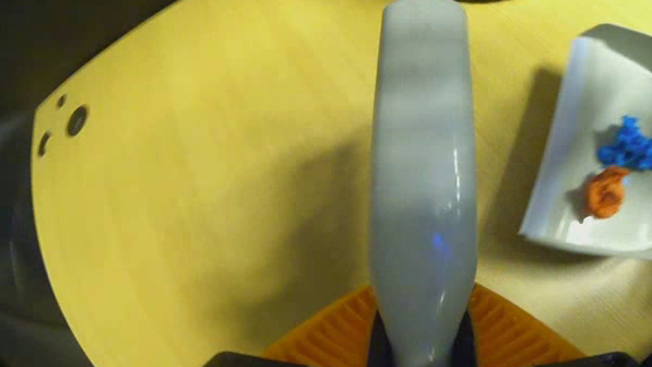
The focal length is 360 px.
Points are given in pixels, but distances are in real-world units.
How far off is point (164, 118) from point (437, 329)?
335mm

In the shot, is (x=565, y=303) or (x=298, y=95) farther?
(x=298, y=95)

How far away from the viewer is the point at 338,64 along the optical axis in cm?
29.8

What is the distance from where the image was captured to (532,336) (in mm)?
89

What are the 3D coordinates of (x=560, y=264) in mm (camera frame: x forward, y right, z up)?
(197, 155, -72)

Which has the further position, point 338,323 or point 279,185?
point 279,185

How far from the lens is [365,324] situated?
0.374 feet

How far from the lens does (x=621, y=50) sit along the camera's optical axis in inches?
7.35

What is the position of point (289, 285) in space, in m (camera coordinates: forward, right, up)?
(0.252, -0.030, -0.086)

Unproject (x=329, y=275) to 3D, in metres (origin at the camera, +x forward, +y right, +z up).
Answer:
(0.248, -0.001, -0.076)

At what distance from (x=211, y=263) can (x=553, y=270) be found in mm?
256

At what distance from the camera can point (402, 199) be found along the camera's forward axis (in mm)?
107

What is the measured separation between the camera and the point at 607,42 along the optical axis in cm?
18.9

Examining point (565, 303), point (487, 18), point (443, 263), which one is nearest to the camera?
point (443, 263)

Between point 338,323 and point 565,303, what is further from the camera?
point 565,303

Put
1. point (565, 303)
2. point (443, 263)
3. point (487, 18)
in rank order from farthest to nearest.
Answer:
point (487, 18) > point (565, 303) > point (443, 263)

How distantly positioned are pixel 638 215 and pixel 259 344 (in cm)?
30.1

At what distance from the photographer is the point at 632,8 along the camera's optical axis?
224mm

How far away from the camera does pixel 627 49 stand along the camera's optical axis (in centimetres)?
18.2

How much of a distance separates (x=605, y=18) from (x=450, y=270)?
35.2 cm

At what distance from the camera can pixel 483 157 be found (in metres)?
0.237

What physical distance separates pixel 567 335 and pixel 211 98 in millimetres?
376

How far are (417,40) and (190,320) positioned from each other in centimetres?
28.6
